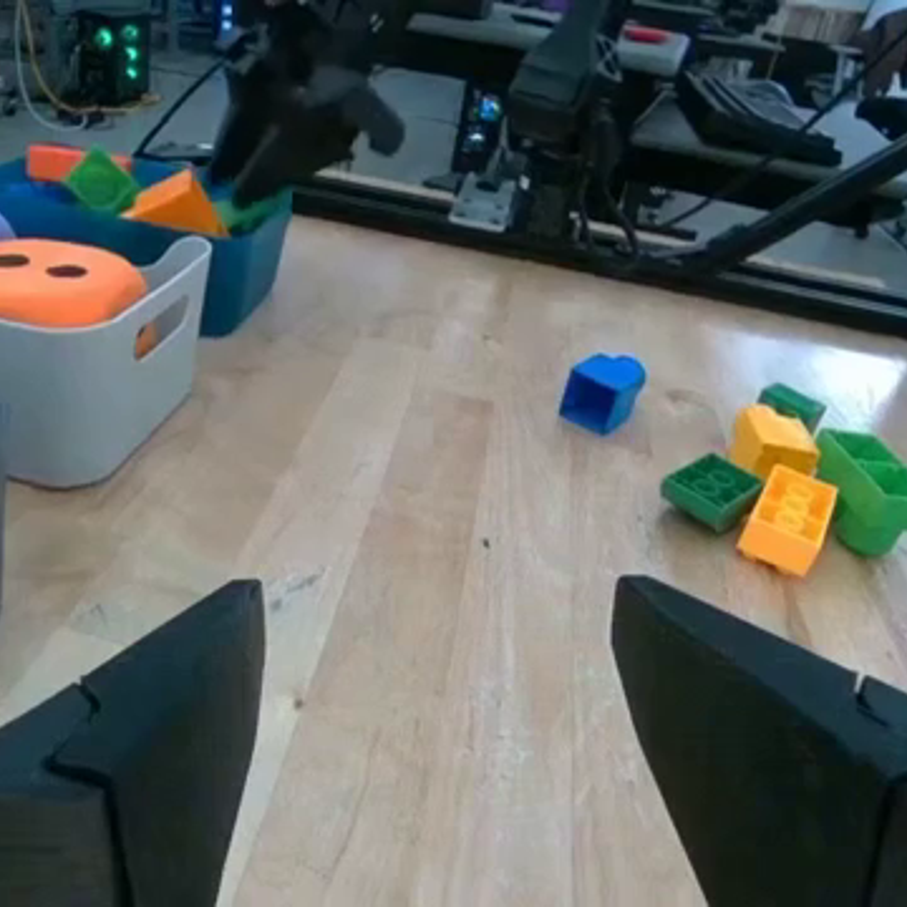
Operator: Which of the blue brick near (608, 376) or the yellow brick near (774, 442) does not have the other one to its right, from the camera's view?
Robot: the yellow brick
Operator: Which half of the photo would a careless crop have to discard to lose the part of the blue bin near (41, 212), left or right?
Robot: left
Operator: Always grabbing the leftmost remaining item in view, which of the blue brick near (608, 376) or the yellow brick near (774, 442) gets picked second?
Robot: the yellow brick
